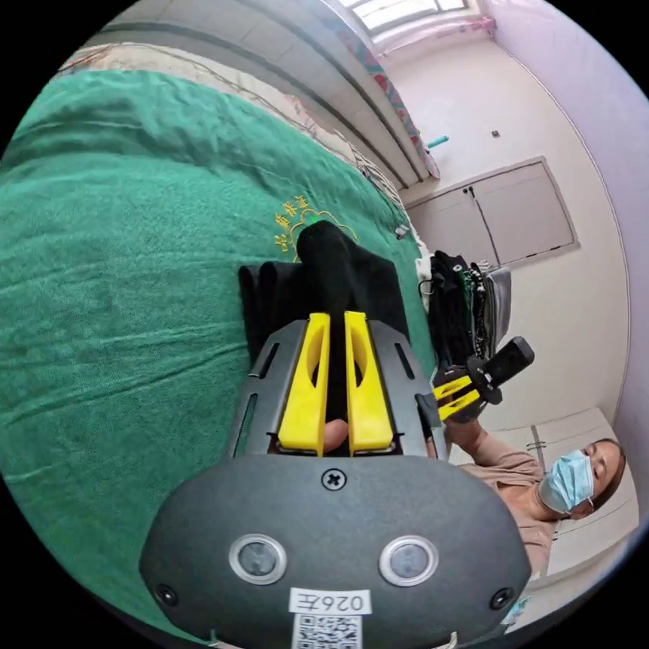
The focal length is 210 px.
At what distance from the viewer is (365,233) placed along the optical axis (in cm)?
50.0

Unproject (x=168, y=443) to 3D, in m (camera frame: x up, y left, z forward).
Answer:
(-0.092, 0.122, 0.124)

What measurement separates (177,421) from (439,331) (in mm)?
874

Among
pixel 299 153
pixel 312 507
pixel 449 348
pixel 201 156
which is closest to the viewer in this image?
pixel 312 507

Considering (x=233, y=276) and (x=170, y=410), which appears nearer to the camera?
(x=170, y=410)

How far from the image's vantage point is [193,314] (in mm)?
166

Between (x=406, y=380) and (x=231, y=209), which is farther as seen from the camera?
(x=231, y=209)

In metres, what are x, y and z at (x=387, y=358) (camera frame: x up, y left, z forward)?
(-0.015, -0.028, 0.090)

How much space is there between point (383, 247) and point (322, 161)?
294 millimetres

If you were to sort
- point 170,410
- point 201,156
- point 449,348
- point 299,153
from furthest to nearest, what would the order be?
point 449,348 > point 299,153 > point 201,156 > point 170,410

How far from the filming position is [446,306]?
0.756 m

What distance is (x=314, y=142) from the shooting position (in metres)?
0.393

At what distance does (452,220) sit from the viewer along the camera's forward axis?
1.982 meters

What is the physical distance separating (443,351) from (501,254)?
202.2 centimetres

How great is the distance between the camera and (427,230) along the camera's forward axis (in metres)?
2.169

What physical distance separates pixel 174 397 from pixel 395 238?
806 millimetres

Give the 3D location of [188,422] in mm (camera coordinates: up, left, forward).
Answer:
(-79, 111, 142)

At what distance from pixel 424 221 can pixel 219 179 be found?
8.412ft

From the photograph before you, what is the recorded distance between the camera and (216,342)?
17.8 cm

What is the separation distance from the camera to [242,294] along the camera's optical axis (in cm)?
21.0

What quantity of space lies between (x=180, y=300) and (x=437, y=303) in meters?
0.852

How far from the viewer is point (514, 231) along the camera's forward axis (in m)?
1.630

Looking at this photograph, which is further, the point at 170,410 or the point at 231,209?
the point at 231,209
